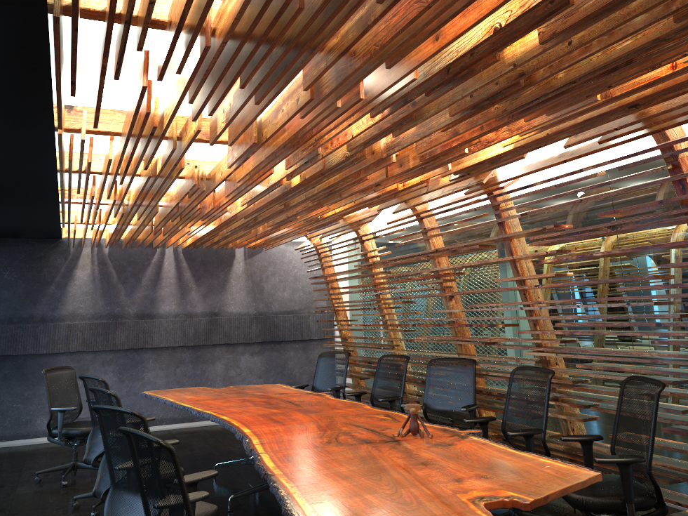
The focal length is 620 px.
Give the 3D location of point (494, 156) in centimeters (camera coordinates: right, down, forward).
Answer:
(123, -83, 495)

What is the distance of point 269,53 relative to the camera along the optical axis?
2.78m

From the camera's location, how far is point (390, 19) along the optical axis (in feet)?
8.67

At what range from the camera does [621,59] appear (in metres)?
3.01

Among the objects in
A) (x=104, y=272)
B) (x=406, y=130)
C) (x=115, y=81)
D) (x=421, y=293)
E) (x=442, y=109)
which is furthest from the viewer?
(x=104, y=272)

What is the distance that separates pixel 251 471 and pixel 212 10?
5912 mm

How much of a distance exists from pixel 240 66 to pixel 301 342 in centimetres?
901

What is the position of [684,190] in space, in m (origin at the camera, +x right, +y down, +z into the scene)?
(2.29, -0.45, 4.12)

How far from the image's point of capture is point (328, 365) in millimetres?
8708

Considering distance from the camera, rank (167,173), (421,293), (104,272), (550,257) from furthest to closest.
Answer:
(104,272)
(421,293)
(550,257)
(167,173)

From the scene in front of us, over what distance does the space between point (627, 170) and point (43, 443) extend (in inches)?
354

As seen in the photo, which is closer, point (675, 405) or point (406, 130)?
point (406, 130)

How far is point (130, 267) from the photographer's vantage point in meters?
10.5

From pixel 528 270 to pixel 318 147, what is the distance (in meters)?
2.57

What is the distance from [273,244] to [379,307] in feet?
9.85

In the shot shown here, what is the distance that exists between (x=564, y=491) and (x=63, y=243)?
8.95 meters

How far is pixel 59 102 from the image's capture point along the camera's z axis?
3352 millimetres

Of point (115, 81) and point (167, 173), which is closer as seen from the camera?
point (115, 81)

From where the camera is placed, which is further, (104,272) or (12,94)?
(104,272)

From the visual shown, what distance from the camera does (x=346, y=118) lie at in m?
3.80

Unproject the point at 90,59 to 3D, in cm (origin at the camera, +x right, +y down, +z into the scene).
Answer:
(-182, -142, 427)

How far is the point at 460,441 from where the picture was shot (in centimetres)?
457
